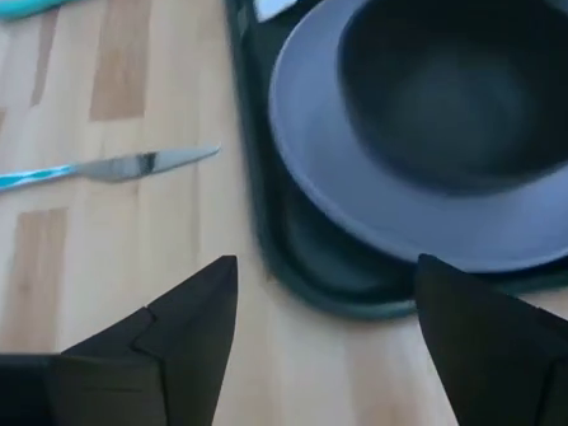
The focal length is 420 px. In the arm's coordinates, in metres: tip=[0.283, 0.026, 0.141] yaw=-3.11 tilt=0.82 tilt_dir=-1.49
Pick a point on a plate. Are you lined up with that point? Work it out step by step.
Plate: pixel (463, 242)
Where the gripper would land, going straight down: (317, 347)
Error right in the picture ≈ 0.093 m
Error up in the picture ≈ 0.061 m
Picture right, in the arm's axes = (cos(yaw), sin(yaw)) = (cos(-3.11), sin(-3.11)) = (-1.000, -0.032)
Picture up, in the arm's axes = (-sin(yaw), cos(yaw)) = (0.032, -1.000)
Move = error right × picture right + error up × picture up = 0.093 × (-1.000, -0.032) + 0.061 × (0.032, -1.000) = (-0.091, -0.064) m
Target = tip + move = (0.283, 0.026) + (-0.091, -0.064) = (0.192, -0.038) m
Length of the move = √((-0.091)² + (-0.064)²) = 0.111 m
Lined up (within 0.02 m)? 0.111 ≥ 0.02, so no
